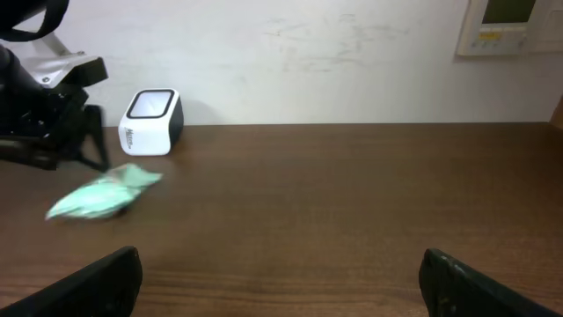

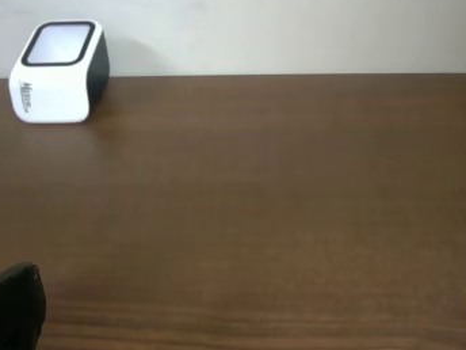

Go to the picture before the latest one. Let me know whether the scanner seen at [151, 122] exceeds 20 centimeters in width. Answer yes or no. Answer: No.
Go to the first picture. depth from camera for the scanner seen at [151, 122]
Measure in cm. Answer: 49.6 centimeters.
